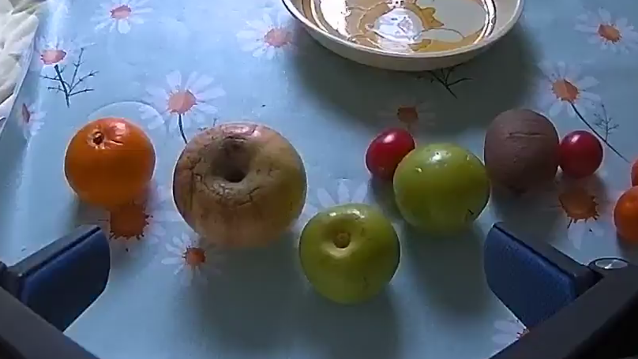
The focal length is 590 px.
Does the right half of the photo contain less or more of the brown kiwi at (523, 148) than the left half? more
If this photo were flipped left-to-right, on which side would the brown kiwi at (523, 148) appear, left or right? left
